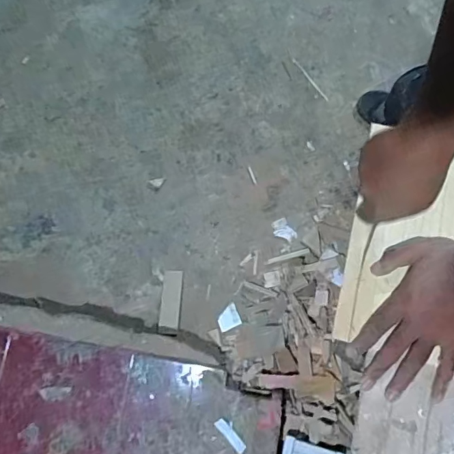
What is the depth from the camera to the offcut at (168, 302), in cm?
117.9
